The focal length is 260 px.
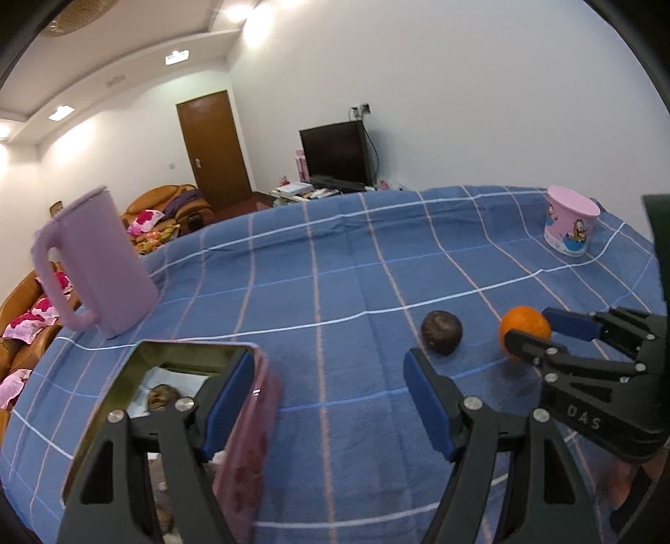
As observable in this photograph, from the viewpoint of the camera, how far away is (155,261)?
40.3 cm

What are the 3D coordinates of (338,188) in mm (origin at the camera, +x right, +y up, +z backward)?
(82, 723, -1790)

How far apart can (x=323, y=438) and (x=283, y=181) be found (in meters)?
2.45

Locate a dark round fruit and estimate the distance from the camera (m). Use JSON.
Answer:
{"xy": [441, 332], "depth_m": 0.191}

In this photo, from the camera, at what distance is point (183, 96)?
273.9cm

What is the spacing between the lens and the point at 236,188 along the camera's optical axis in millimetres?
3993

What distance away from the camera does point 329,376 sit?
20.0 centimetres

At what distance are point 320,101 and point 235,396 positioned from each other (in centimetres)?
220.6

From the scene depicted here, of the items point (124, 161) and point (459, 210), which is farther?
point (124, 161)

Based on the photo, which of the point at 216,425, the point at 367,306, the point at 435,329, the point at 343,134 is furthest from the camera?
the point at 343,134

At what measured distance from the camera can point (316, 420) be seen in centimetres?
16.9

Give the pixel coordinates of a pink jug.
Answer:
[96,268]

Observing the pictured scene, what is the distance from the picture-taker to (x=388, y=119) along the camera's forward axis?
1.27 meters

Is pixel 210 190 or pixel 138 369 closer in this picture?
pixel 138 369

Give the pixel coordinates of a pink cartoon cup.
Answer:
(569, 221)

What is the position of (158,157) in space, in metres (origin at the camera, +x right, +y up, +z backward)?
(-2.645, 2.002, -2.976)

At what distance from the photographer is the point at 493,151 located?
0.84 m

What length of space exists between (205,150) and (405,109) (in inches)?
139.38

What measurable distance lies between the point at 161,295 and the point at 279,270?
21.7cm

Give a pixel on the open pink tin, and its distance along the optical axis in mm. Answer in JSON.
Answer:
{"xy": [246, 440], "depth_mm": 129}

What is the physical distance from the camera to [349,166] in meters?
1.59

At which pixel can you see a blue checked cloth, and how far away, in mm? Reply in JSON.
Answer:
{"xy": [336, 272], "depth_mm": 326}

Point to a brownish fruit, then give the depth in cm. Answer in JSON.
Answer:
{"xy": [162, 396], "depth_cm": 17.2}
